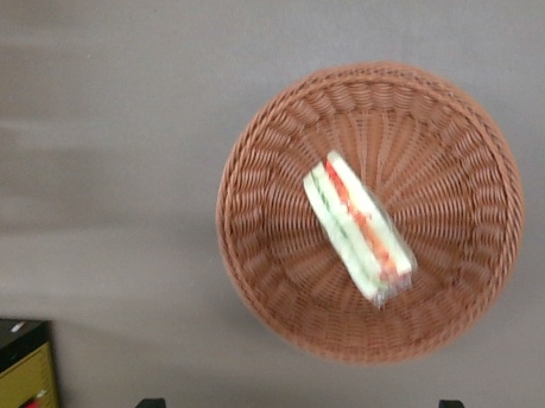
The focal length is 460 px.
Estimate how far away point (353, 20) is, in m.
0.447
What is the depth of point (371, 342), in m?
0.489
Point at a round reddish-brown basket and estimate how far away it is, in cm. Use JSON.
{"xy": [456, 134], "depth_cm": 44.1}
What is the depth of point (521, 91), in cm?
45.9
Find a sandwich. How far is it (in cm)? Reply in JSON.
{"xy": [359, 224], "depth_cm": 40.2}
